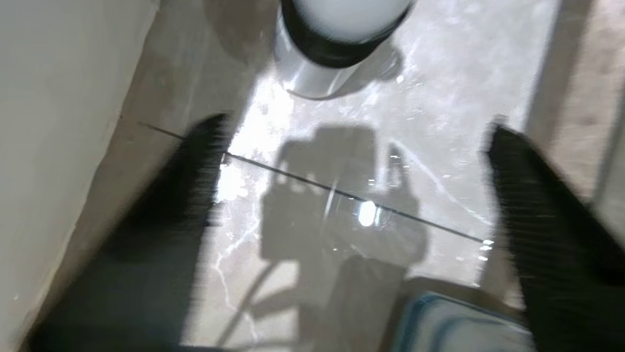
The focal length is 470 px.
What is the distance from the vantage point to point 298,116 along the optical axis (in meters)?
0.367

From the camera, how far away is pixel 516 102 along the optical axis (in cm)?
37.4

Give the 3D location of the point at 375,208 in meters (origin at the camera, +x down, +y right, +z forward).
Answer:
(0.025, 0.049, 0.370)

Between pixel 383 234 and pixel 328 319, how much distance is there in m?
0.079

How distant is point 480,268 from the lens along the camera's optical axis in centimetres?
37.3

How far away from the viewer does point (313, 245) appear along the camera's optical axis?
1.202ft

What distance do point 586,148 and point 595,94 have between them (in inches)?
1.61

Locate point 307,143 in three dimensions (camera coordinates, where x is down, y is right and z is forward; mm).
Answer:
(-26, -4, 367)

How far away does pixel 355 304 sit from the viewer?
0.368 m

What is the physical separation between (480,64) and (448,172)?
0.091 metres

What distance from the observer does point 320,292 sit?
36.6 cm

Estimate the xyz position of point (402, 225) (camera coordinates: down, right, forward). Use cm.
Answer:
(3.9, 7.1, 37.1)

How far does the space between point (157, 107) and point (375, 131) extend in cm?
17.4

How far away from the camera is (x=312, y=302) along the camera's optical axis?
0.366 m

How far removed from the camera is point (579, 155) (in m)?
0.339

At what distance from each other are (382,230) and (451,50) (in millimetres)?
156

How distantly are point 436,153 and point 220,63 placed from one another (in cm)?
18.7

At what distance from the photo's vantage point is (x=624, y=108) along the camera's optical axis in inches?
13.27
